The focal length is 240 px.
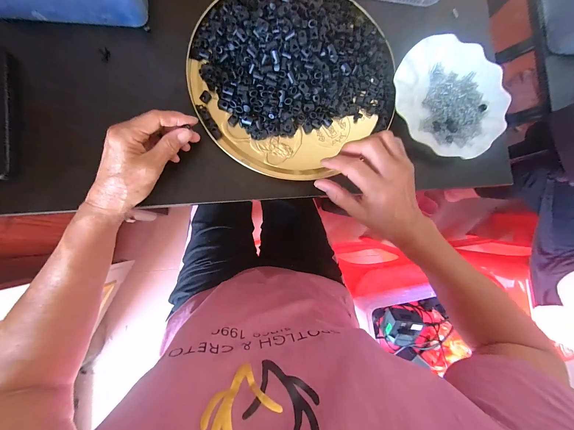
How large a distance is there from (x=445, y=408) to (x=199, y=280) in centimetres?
39.2

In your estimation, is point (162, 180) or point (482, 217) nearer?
point (162, 180)

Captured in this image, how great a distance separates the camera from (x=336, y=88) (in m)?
0.348

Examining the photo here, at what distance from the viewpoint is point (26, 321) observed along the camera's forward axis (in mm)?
249

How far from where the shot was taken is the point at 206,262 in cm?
45.9

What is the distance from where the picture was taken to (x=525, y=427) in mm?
187

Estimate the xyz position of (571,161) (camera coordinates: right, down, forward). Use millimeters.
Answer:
(464, -87, 399)

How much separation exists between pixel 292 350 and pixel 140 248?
941 millimetres

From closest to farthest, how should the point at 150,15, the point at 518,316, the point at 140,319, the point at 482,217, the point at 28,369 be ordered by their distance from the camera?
the point at 28,369 → the point at 518,316 → the point at 150,15 → the point at 140,319 → the point at 482,217

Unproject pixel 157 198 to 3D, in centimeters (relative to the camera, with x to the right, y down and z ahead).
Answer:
(-16.5, -2.1, 31.2)

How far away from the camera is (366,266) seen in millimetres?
668

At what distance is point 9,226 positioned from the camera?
52.4 centimetres

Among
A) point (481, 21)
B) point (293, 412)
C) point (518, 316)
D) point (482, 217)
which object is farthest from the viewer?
point (482, 217)

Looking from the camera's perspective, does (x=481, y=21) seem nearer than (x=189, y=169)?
No

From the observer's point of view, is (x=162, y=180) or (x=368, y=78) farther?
(x=368, y=78)

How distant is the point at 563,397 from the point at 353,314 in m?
0.298

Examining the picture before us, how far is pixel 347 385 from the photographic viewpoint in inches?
7.17

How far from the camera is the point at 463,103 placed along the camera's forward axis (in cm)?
37.8

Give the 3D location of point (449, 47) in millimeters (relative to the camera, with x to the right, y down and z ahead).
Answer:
(250, -258, 377)

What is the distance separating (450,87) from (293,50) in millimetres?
257

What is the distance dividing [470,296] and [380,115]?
27.5 centimetres

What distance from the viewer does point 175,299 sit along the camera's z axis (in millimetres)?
459

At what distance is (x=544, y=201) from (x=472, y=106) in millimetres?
547
